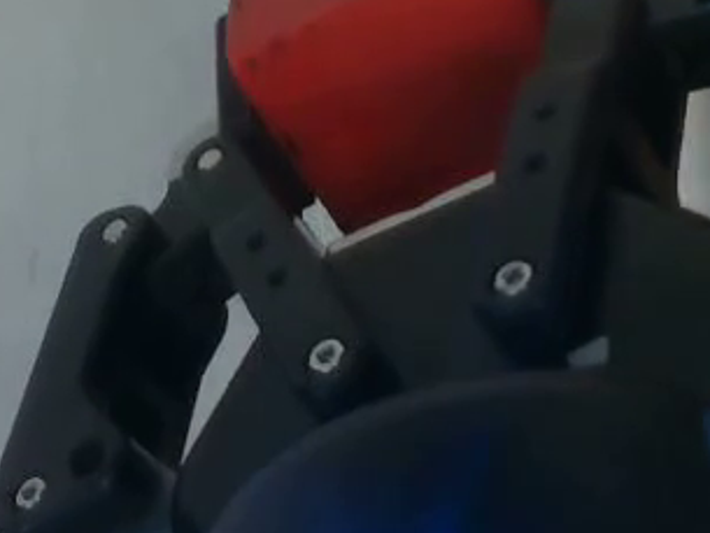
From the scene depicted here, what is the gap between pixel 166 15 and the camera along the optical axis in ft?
1.31

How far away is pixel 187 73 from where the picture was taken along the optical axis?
1.361 feet

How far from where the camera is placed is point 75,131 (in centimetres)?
42.3

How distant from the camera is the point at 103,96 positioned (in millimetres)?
417

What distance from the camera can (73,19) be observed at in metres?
0.40

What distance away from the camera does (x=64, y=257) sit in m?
0.46

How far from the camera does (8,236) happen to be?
0.45 meters

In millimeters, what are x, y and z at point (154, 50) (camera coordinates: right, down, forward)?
(-58, -63, 408)

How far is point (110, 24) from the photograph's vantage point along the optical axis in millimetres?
401

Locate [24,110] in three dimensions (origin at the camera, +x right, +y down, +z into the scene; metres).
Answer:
(-0.099, -0.047, 0.417)

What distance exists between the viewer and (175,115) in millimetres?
424
